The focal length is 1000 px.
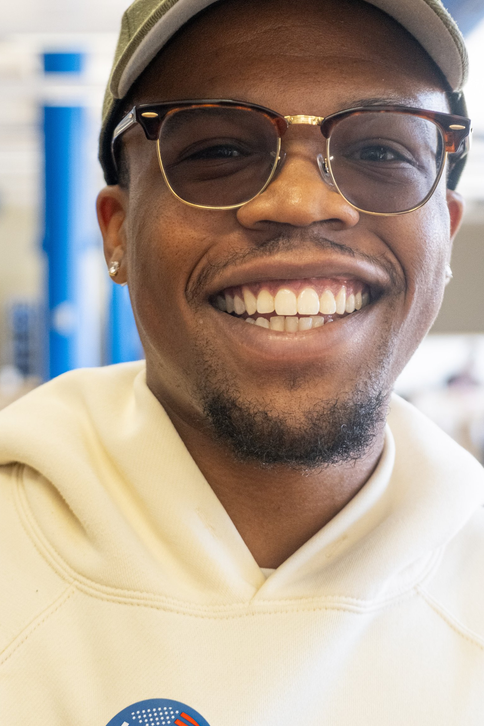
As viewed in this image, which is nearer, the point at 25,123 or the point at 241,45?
the point at 241,45

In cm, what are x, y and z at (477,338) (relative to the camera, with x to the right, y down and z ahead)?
(359, -37, 1507)

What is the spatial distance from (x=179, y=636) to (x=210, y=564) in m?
0.09

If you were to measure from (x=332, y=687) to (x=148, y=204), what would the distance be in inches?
25.0

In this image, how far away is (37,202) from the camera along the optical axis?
1848 cm

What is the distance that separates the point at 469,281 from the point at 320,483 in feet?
61.1

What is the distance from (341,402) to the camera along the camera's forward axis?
1231 mm

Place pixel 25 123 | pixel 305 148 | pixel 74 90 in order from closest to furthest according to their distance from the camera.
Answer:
pixel 305 148 → pixel 74 90 → pixel 25 123

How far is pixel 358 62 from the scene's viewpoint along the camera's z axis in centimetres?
126

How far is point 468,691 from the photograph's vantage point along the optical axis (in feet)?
3.96

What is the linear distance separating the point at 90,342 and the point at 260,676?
9.60 metres

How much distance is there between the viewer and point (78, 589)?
4.01ft

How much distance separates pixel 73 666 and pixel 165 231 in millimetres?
526

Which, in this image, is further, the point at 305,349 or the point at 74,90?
the point at 74,90

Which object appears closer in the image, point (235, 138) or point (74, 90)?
point (235, 138)

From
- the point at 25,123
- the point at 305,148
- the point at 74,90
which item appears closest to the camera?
the point at 305,148

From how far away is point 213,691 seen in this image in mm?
1162

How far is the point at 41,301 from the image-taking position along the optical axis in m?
10.8

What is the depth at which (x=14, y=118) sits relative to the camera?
13846mm

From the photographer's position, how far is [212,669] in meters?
1.18

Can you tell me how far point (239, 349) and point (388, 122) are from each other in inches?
13.4

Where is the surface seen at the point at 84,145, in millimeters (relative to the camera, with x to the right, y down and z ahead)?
(-1656, -2288, 10559)

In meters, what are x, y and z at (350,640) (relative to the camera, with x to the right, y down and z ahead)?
(0.13, 0.34, 1.22)
